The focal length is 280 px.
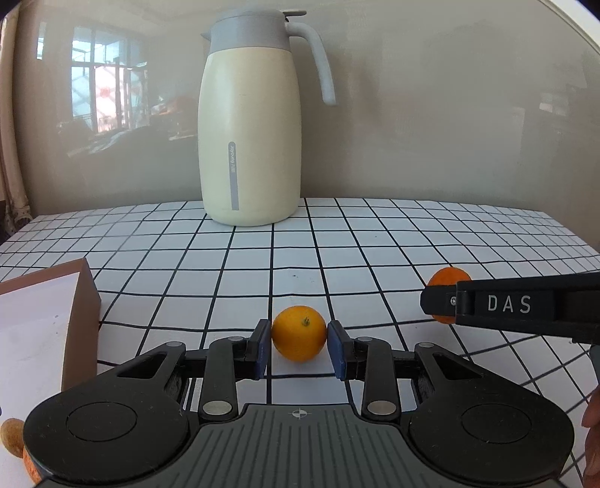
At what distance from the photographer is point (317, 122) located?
0.392 m

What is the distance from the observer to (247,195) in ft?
1.000

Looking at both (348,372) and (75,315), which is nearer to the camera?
(348,372)

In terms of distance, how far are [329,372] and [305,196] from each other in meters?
0.335

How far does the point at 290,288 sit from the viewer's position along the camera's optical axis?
234 millimetres

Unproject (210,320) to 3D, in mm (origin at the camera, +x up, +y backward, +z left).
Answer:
(-45, -198, 66)

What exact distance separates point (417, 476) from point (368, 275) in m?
0.220

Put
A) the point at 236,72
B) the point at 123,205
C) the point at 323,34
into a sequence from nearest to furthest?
the point at 236,72, the point at 323,34, the point at 123,205

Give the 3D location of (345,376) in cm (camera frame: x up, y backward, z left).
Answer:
(-4.5, -10.0, -1.7)

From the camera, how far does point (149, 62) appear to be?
31.8 cm

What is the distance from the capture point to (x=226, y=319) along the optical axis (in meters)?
0.200

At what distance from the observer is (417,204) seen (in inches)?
16.52

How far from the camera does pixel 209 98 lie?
0.866ft

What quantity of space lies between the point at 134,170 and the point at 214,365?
1.497 ft

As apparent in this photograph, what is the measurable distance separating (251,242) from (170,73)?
0.314 meters

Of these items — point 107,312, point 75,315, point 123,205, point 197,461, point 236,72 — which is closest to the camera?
point 197,461

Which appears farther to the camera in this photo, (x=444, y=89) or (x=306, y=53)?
(x=444, y=89)

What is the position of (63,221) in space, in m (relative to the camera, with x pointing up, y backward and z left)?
(0.066, -0.357, 0.413)

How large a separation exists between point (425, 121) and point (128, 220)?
0.491 meters

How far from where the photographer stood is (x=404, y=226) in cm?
34.7

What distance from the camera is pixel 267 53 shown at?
0.791ft

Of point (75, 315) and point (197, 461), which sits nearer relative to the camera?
point (197, 461)

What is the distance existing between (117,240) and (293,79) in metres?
0.290
